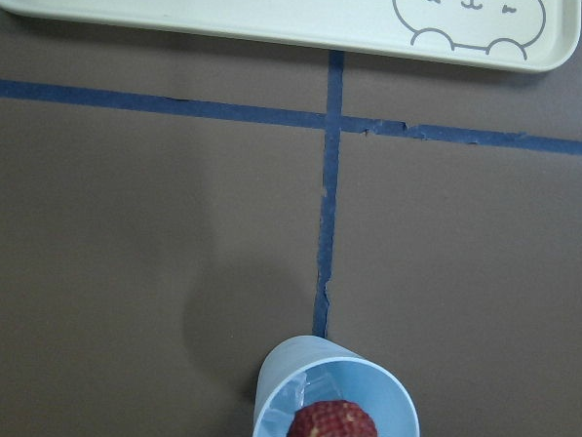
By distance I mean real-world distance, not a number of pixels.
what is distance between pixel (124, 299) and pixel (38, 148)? Around 9.8 centimeters.
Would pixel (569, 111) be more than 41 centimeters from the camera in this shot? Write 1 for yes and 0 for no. 0
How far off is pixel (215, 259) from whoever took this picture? Around 27.3 centimeters.
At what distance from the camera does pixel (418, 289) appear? Around 29.6 centimeters.
